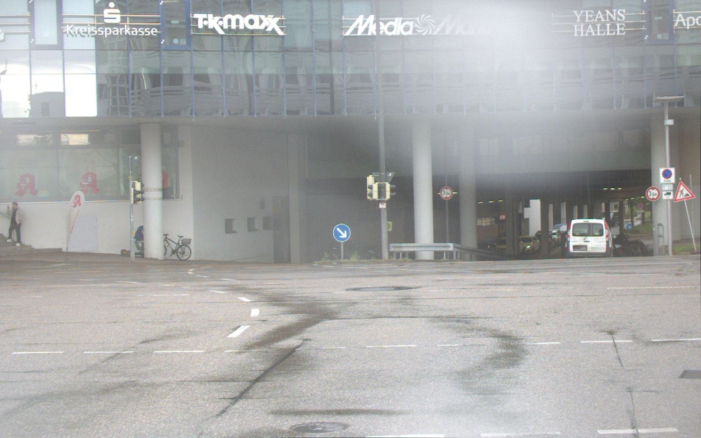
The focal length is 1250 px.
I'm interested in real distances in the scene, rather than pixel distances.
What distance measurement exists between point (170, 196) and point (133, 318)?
34424 millimetres

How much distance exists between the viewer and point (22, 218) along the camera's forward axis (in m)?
50.8

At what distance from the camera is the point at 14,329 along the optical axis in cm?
1465

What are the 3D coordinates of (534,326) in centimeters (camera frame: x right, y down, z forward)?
(217, 130, 1458)

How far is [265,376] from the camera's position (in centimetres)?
1042

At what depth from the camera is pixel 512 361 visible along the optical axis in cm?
1109

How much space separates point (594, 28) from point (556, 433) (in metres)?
43.7

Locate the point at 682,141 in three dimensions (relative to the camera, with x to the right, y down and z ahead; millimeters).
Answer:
(15186, -3304, 56738)

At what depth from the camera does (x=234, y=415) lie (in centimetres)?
828

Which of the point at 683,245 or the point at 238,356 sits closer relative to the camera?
the point at 238,356

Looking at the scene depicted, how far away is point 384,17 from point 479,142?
1271 centimetres

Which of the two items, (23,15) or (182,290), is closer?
(182,290)

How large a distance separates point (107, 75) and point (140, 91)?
135 cm

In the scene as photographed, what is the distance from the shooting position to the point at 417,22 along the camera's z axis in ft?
161

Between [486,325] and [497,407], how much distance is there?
6015 mm

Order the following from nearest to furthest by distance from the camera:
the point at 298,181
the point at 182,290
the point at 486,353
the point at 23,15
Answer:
1. the point at 486,353
2. the point at 182,290
3. the point at 23,15
4. the point at 298,181

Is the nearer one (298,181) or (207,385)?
(207,385)

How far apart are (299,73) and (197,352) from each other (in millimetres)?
37303

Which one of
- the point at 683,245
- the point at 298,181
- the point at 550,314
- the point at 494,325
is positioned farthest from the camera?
the point at 298,181

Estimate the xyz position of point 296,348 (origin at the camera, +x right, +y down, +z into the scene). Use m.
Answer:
(-0.51, 1.30, 12.27)

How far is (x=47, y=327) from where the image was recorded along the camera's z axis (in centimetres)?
1511

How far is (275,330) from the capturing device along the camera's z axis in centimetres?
1459

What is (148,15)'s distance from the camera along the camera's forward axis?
47.0m
